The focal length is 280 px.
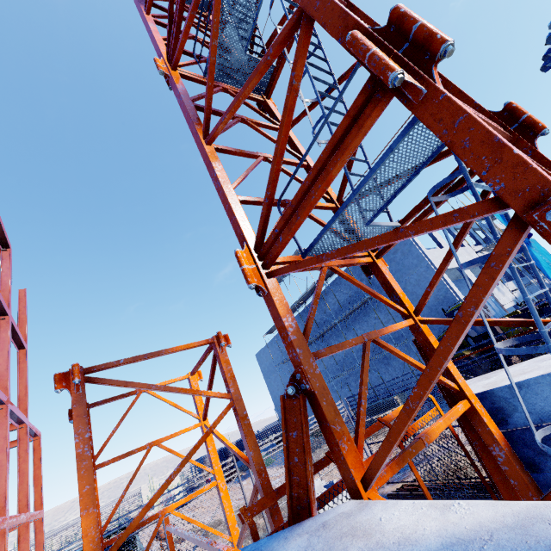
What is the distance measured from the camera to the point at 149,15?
21.6ft

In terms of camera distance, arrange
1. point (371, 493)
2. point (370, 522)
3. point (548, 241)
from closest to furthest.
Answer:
1. point (548, 241)
2. point (370, 522)
3. point (371, 493)

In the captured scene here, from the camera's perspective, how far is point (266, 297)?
3.32m

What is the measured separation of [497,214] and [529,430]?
31.2 m

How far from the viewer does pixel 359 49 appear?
1796mm

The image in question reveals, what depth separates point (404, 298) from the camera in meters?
4.43

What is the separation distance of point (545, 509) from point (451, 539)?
17.6 inches

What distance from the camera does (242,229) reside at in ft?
12.0

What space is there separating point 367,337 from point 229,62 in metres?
6.38

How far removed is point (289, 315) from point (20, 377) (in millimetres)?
18694

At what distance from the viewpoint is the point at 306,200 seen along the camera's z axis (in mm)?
2654

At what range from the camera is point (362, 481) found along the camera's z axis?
2408 millimetres

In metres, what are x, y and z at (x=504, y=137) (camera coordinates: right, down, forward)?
(2.53, -1.52, 3.04)

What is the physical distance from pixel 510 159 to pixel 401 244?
21.2 meters

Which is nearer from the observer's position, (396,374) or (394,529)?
(394,529)

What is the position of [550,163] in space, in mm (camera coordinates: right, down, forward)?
(2894, -1182, 2898)

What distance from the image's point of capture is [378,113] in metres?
2.03

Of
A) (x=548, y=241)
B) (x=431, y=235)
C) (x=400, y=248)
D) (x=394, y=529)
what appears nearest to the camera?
(x=548, y=241)

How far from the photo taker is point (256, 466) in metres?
4.56

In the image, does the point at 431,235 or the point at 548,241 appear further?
the point at 431,235

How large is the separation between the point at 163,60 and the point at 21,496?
18.3 metres

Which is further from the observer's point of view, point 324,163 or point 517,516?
point 324,163

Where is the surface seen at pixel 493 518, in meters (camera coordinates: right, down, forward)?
(1.08, 1.20, 1.36)
